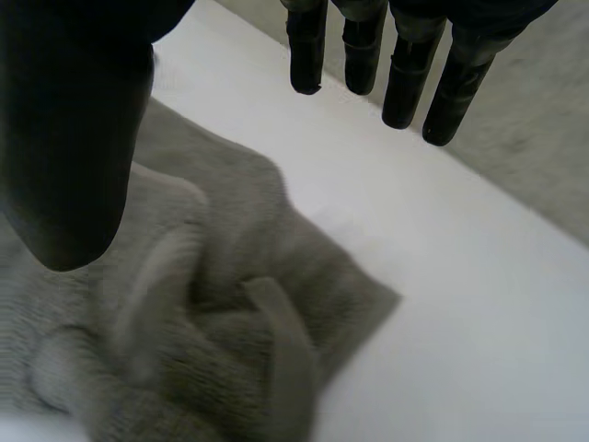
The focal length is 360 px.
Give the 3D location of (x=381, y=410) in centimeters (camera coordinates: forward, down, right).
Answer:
(32.1, 17.1, 8.0)

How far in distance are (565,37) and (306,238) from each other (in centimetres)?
45.6

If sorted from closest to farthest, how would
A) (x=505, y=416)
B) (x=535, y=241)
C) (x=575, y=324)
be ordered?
1. (x=505, y=416)
2. (x=575, y=324)
3. (x=535, y=241)

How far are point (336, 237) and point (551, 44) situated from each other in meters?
0.414

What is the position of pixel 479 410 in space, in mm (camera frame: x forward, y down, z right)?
(341, 182, 179)

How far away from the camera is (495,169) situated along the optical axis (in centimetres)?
59.4

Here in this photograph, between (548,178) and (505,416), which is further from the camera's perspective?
(548,178)

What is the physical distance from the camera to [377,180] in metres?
0.535

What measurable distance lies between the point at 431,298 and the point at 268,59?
0.540 metres

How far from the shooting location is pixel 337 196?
19.20 inches

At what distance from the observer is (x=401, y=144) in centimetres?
61.5

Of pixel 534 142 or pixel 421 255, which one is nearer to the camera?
pixel 421 255

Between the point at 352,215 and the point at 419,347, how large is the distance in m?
0.177

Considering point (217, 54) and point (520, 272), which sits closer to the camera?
point (520, 272)

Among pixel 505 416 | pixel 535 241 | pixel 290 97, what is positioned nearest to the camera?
pixel 505 416

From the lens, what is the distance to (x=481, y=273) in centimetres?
45.6

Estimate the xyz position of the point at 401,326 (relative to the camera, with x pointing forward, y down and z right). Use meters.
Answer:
(0.381, 0.114, 0.116)

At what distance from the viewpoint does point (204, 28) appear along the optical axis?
0.727 m

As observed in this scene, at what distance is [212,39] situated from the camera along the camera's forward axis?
0.704m

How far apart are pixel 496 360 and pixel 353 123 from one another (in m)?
0.410

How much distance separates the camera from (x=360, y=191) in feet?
1.669

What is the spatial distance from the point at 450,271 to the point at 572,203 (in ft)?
0.846

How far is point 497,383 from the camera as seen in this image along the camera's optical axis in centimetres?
36.2
